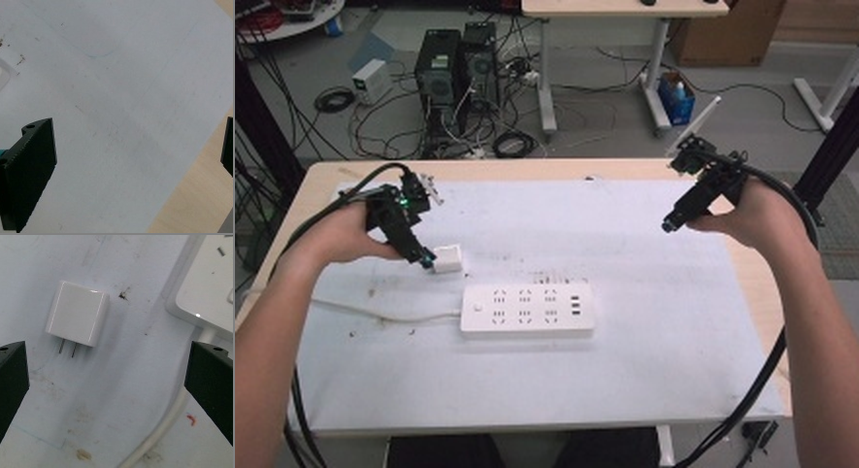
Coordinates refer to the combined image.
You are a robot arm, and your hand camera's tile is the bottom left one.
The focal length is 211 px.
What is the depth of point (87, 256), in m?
0.21
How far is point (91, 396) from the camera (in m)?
0.21
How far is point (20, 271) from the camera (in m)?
0.21
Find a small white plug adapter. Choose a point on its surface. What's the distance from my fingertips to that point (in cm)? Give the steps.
Where the fingertips would meet: at (107, 363), depth ≈ 11.2 cm
Small white plug adapter: at (78, 313), depth ≈ 19.7 cm
Ahead = object depth − fingertip depth = 19.7 − 11.2 = 8.5 cm
Right of the fingertips ≈ -1.9 cm
Down from the fingertips ≈ -4.2 cm
Straight-line distance = √(ahead² + right² + down²) = √(8.5² + (-1.9)² + (-4.2)²) = 9.7 cm
